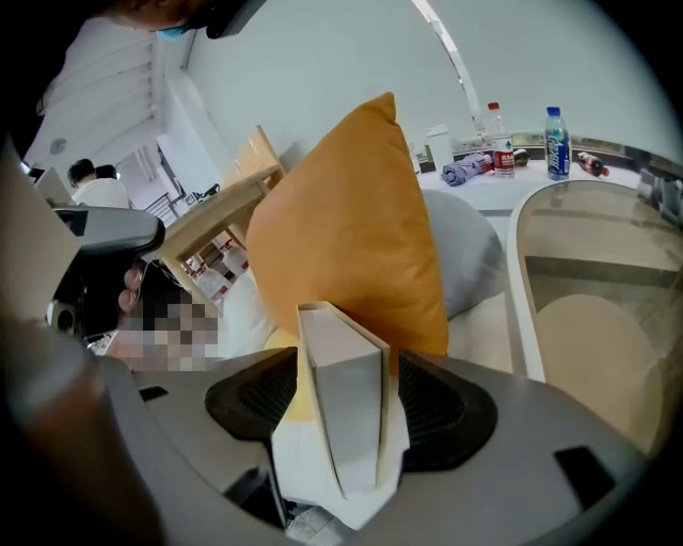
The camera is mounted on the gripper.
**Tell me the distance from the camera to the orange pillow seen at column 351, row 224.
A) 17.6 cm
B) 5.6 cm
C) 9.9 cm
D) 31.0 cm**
A

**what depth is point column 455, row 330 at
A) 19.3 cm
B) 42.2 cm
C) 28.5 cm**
A

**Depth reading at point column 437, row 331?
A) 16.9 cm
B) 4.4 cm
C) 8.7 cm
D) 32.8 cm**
A

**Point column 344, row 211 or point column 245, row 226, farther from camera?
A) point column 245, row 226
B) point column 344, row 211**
A

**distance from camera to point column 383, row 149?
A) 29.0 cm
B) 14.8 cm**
B

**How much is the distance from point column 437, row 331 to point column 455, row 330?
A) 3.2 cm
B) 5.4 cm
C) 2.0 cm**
B

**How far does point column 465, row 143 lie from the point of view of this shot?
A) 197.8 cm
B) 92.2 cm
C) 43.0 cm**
C

